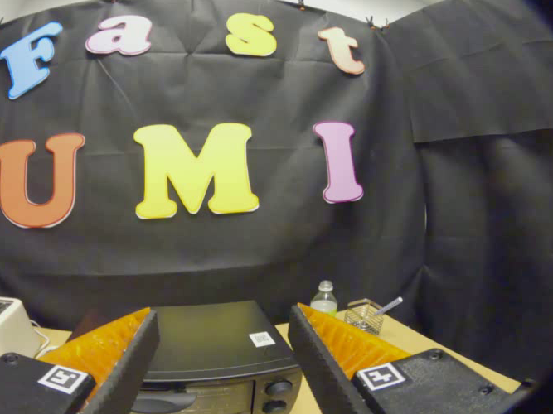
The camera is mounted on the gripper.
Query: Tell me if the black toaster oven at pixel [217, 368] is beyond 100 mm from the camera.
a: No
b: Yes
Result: b
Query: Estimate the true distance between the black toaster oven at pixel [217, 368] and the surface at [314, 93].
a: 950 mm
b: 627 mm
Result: a
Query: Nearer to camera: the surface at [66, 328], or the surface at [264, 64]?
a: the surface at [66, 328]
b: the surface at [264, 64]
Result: a
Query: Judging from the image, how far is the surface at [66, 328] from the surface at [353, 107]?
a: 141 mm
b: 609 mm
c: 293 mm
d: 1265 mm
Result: d
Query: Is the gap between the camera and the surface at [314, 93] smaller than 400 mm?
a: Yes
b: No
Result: b
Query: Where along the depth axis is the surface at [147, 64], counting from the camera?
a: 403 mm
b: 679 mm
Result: b
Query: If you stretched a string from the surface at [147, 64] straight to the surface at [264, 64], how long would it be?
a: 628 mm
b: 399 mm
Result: b
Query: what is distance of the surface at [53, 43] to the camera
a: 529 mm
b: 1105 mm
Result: a
